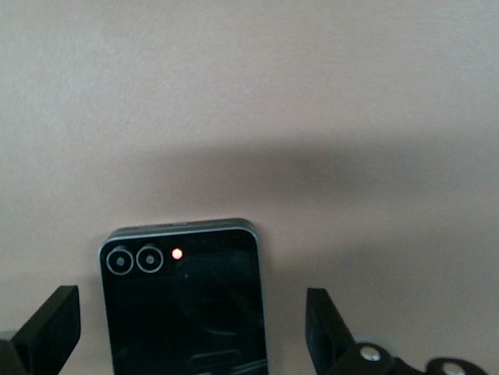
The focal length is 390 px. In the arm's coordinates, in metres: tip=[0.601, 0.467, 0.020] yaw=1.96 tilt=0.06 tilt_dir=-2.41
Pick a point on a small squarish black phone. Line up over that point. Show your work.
Small squarish black phone: at (181, 311)
Where the gripper would land: (198, 286)
Error right in the image ≈ -0.008 m
Error up in the image ≈ -0.012 m
Image right, in the arm's axes = (cos(yaw), sin(yaw)) = (cos(1.96), sin(1.96)) = (-0.379, 0.925)
Image up, in the arm's axes = (-sin(yaw), cos(yaw)) = (-0.925, -0.379)
Move = error right * image right + error up * image up = -0.008 * (-0.379, 0.925) + (-0.012) * (-0.925, -0.379) = (0.014, -0.003) m
Target = tip + move = (0.601, 0.467) + (0.014, -0.003) = (0.615, 0.464) m
Distance to move = sqrt(0.014^2 + (-0.003)^2) = 0.014 m
Lined up before the move (within 0.02 m)? 0.014 < 0.02, so yes
